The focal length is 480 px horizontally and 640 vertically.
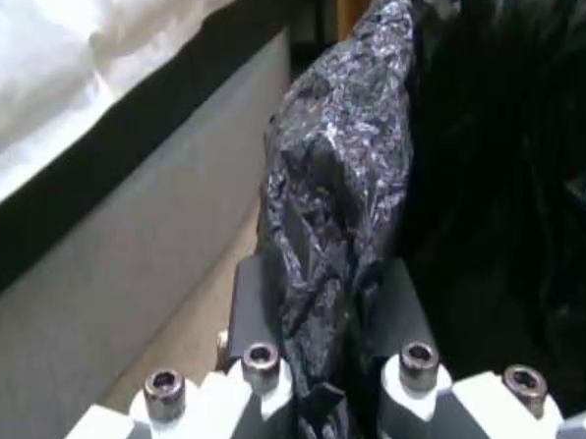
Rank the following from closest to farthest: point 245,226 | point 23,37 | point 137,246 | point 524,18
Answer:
point 524,18, point 23,37, point 137,246, point 245,226

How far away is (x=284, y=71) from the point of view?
1179 millimetres

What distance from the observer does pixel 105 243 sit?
56.0 cm

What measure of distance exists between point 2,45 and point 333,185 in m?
0.319

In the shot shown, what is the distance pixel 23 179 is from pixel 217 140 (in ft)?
1.428

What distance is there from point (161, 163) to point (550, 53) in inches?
21.31

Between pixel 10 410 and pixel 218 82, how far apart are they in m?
0.516

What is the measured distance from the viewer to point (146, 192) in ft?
2.044

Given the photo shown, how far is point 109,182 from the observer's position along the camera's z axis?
559 mm

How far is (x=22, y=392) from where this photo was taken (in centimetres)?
47.4

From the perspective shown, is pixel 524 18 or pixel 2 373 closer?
pixel 524 18

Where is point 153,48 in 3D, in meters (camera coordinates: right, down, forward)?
(-0.160, -0.147, 0.552)

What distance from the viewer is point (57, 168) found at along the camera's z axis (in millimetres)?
470

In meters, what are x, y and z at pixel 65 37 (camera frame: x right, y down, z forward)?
(-0.181, -0.109, 0.378)

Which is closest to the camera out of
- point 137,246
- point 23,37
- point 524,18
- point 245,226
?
point 524,18

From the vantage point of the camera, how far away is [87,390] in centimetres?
55.7

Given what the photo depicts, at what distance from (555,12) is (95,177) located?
0.477 meters

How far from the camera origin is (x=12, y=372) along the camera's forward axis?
46.0 cm

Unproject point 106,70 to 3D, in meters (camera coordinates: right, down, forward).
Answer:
(-0.177, -0.106, 0.453)

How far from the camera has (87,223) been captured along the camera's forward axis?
1.746ft

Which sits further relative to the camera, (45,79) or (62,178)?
(62,178)

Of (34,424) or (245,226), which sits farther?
(245,226)

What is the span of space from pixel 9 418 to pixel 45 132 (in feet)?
0.769
